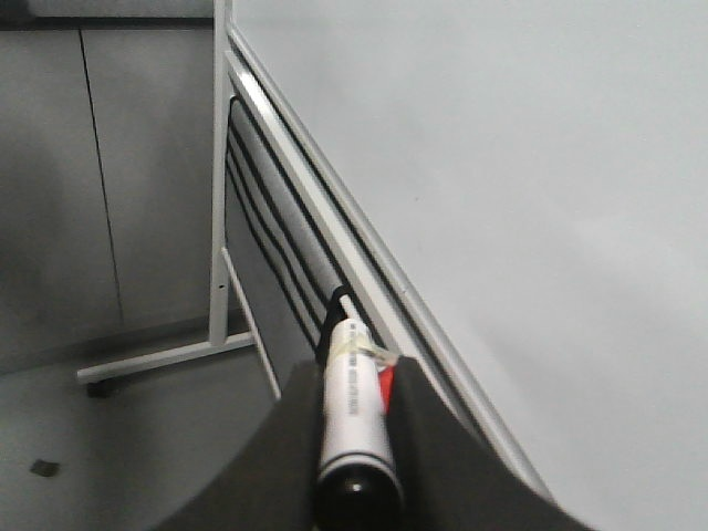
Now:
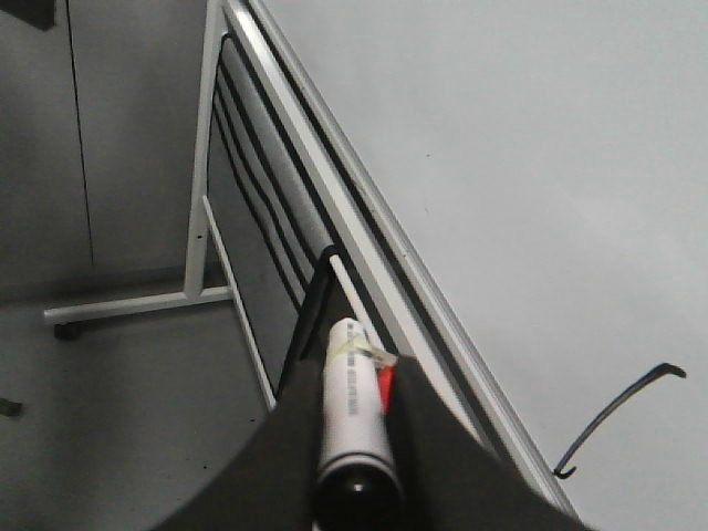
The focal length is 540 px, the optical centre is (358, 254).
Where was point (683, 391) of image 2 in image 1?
[657, 399]
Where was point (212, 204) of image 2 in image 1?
[231, 254]
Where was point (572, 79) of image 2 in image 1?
[531, 124]
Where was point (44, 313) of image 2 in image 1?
[78, 373]
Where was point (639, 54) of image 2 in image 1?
[583, 100]
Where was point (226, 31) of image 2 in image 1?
[233, 94]
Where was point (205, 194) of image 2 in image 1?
[224, 245]
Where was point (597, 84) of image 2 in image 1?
[552, 128]
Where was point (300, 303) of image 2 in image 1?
[316, 343]
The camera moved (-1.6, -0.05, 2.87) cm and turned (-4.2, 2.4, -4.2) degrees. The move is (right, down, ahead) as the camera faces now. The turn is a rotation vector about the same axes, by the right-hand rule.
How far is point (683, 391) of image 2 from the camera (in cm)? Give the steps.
Match in image 1: (657, 399)
Lens distortion: small
With the camera's turn undone = (657, 399) rotated by (4.2, -2.4, 4.2) degrees = (614, 374)
Parallax in x = 614 - 683 = -69 px
Pixels from centre = 614 - 358 = 256 px
Depth = (focal length × move right - pixels from centre × move ahead) / parallax = (540 × (-1.6) - 256 × 2.87) / (-69) = (-864 - 734.72) / (-69) = -1598.72 / (-69) = 23.2 cm
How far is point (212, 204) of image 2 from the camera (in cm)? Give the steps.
Match in image 1: (231, 254)
Lens distortion: small
With the camera's turn undone = (231, 254) rotated by (4.2, -2.4, 4.2) degrees = (208, 204)
Parallax in x = 208 - 212 = -4 px, too small to triangulate
Depth by eye ≈ 88.5 cm
